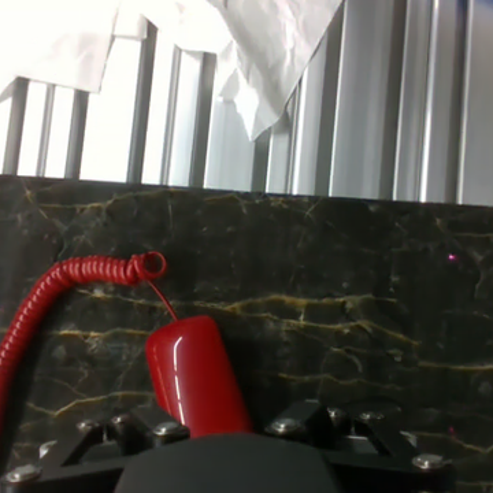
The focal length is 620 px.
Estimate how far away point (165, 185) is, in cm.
39.0
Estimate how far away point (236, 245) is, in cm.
38.3
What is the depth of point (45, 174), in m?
0.393
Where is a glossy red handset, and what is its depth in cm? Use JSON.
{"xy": [199, 396], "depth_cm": 33.7}
